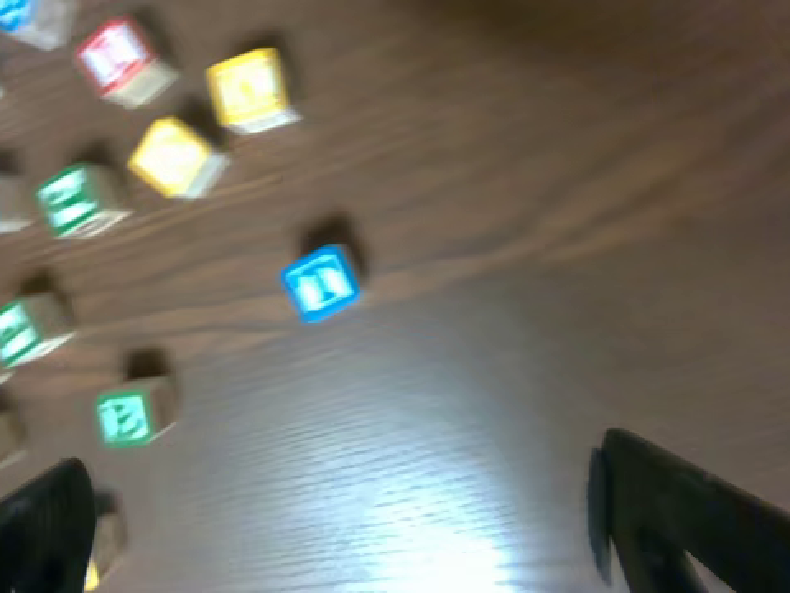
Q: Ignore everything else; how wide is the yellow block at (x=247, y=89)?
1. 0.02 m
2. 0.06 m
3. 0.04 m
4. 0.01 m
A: 3.
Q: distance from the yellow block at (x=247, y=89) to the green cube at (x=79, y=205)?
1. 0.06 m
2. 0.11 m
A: 2.
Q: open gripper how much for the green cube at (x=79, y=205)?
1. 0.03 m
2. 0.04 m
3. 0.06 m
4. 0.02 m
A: 2.
